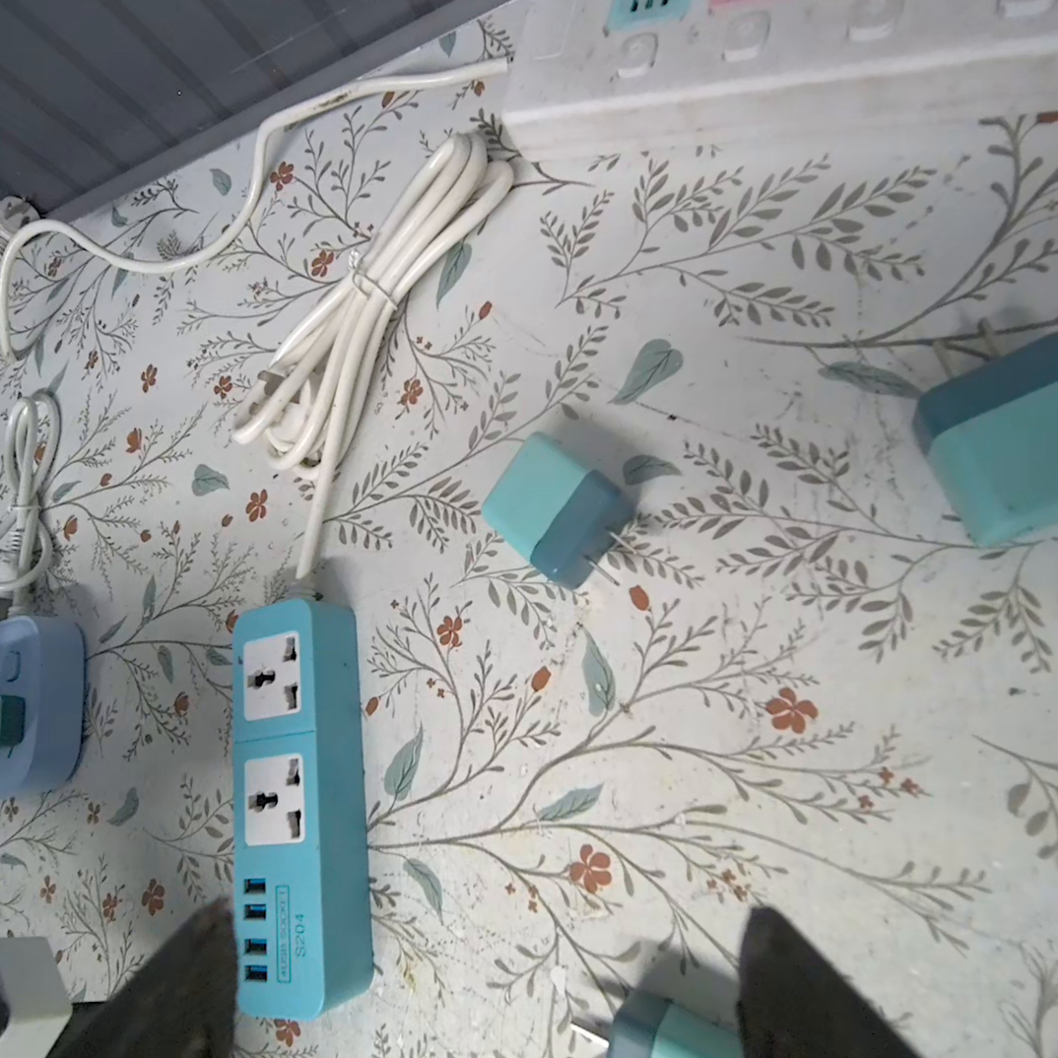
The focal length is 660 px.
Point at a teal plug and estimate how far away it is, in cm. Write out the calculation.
Pixel: (560, 511)
Opposite edges: (503, 475), (608, 550)
Size in pixels = sqrt((608 - 503)^2 + (550 - 475)^2) = 129 px
True size: about 4.9 cm
Distance from the camera = focal length * true size / size in pixels = 660 * 4.9 / 129 = 25.1 cm
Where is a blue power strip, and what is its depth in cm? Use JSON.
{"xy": [298, 807], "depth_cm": 27.8}
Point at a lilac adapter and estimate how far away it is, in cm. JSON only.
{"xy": [52, 702], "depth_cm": 38.5}
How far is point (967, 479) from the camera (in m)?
0.192
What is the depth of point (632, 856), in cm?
24.1
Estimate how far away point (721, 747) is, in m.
0.234
